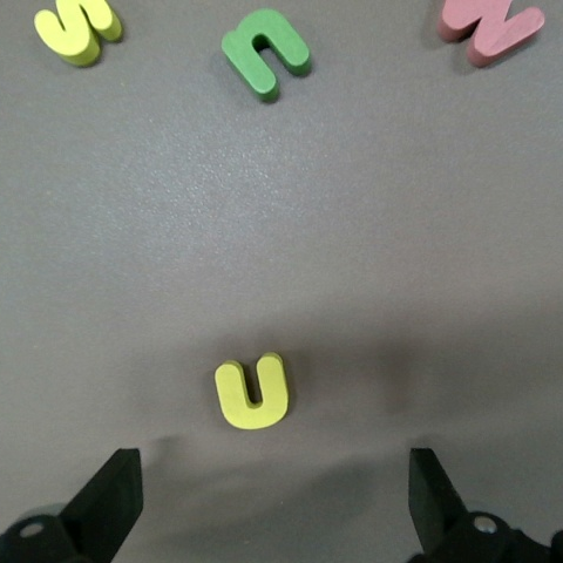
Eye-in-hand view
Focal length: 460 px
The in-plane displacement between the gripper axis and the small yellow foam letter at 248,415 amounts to 1 cm left and 2 cm up.
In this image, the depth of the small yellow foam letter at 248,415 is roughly 16 cm.
